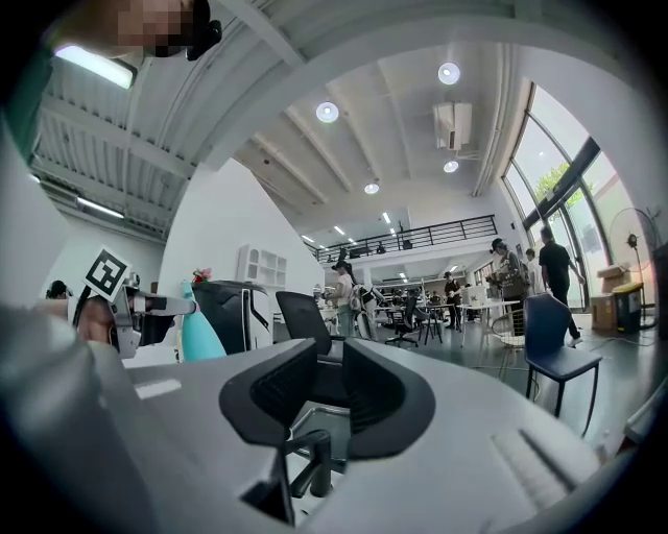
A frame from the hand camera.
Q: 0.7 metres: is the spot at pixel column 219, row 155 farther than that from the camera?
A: yep
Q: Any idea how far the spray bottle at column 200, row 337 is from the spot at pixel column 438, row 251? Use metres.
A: 5.651 metres
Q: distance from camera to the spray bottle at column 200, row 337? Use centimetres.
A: 19.7 centimetres
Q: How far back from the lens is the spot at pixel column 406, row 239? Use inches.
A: 221.4 inches
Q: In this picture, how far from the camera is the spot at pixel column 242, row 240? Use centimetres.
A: 242.4 centimetres
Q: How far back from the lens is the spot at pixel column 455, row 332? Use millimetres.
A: 2956 millimetres
